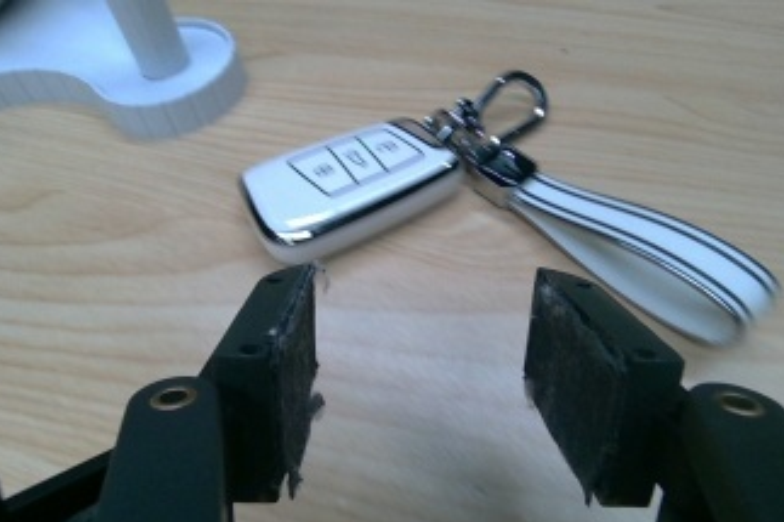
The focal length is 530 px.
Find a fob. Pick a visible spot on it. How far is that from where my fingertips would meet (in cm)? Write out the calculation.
Where the fingertips would meet: pixel (421, 321), depth ≈ 11.2 cm
Fob: pixel (336, 190), depth ≈ 16.0 cm
Forward = object depth − fingertip depth = 16.0 − 11.2 = 4.8 cm
Right of the fingertips ≈ -2.2 cm
Down from the fingertips ≈ -3.7 cm
Straight-line distance = √(forward² + right² + down²) = √(4.8² + (-2.2)² + (-3.7)²) = 6.4 cm
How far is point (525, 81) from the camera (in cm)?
20.0
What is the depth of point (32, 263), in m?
0.176
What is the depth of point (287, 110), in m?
0.209
